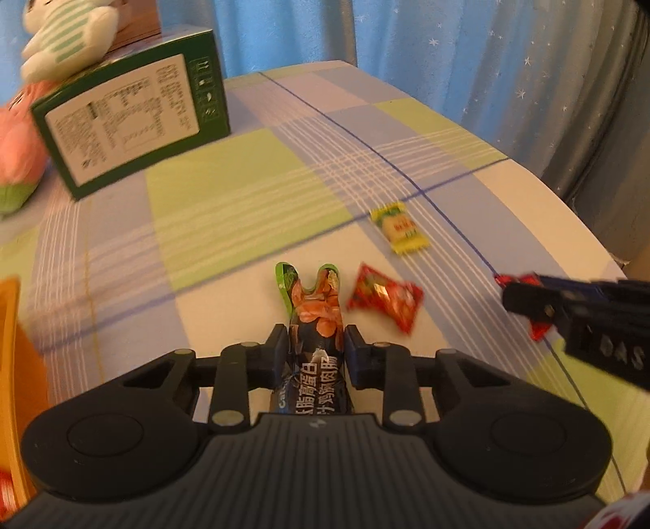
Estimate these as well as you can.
Please tell me whether the yellow candy seen at <400, 228> or the red candy seen at <383, 298> is farther from the camera.
Answer:
the yellow candy
Relative to the camera, is the point at <438, 451> farther off than the long dark-green snack stick packet seen at <314, 301>?
Answer:
no
For my depth test, please say which of the point at <124, 43> and the point at <124, 387> is the farther object.
Answer:
the point at <124, 43>
I'd like the distance from the camera to the point at <222, 187>.
Answer:
26.0 cm
Going by depth from the camera, is the point at <141, 177> the nearer one relative to the point at <412, 457>?
Answer:
no
Report the depth value at the point at <194, 269>.
Answer:
20.8 cm
